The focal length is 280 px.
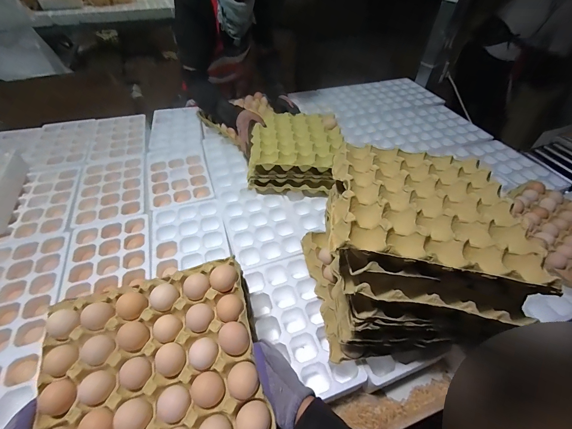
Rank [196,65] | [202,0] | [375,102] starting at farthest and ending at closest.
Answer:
[375,102]
[196,65]
[202,0]

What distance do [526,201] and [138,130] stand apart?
4.385 ft

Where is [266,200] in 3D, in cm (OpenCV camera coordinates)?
(-5.9, -4.3, 83.6)

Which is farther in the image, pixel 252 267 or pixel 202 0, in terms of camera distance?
pixel 202 0

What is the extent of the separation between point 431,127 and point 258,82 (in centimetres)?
81.3

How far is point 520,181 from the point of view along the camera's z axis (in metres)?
0.961

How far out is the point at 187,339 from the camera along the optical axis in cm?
40.0

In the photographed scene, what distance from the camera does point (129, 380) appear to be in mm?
375

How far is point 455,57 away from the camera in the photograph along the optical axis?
2.166 meters

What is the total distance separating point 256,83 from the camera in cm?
133.2

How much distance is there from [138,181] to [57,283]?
1.189ft

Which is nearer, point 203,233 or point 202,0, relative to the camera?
point 203,233

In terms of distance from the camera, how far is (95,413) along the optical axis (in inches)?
13.93

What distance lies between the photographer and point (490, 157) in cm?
107.0

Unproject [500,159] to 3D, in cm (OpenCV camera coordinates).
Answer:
(81.9, -21.0, 106.4)

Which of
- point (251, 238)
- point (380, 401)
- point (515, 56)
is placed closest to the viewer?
point (380, 401)

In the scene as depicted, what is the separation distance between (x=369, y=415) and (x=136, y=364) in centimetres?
43.0

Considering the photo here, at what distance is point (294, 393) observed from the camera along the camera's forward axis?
0.335m

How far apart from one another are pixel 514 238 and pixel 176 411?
509mm

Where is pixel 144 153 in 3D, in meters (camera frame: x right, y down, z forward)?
(-0.493, -0.211, 0.970)

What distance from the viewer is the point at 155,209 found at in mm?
795

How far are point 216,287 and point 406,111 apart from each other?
1.258 m

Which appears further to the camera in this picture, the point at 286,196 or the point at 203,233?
the point at 286,196
